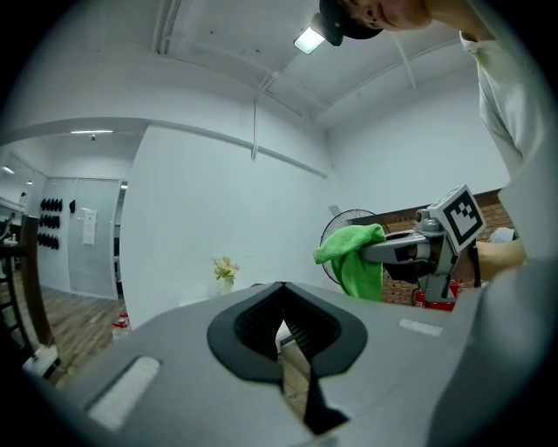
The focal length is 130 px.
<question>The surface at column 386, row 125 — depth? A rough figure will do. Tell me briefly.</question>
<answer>1.4 m.</answer>
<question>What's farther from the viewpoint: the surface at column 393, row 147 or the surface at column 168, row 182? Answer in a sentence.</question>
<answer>The surface at column 393, row 147 is further away.</answer>
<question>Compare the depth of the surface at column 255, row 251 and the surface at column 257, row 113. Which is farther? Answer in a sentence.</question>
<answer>The farther one is the surface at column 257, row 113.</answer>
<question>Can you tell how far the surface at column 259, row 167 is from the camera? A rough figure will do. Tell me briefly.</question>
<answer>Estimated at 1.3 m.</answer>
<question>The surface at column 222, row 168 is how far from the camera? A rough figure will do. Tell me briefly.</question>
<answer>Estimated at 1.1 m.</answer>
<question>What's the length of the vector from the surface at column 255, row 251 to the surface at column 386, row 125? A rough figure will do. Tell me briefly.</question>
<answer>roughly 2.5 m</answer>
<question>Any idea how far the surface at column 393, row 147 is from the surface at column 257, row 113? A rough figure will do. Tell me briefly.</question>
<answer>Roughly 1.9 m in a straight line.</answer>
